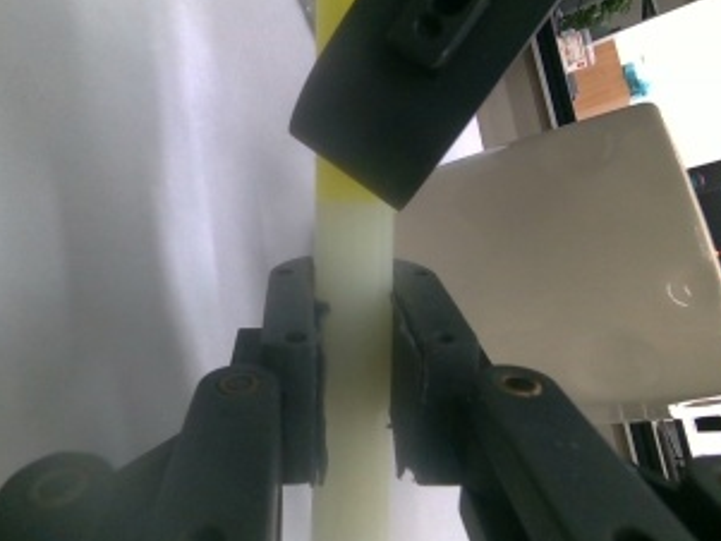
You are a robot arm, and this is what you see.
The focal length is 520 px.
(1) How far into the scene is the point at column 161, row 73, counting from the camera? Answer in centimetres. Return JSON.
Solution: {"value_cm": 13.3}
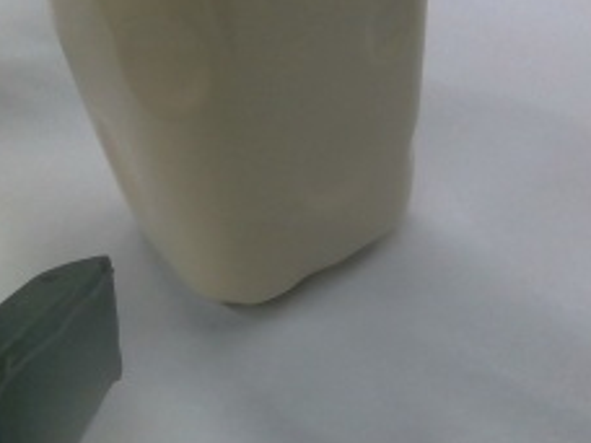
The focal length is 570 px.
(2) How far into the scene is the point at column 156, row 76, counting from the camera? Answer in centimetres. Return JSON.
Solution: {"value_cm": 11.4}
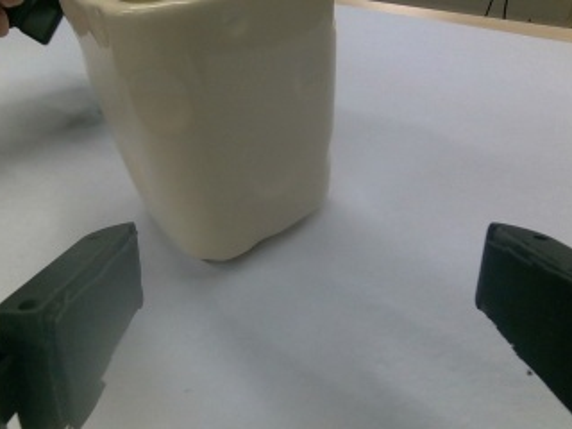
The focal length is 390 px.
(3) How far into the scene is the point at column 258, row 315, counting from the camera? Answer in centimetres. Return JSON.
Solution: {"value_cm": 15.4}
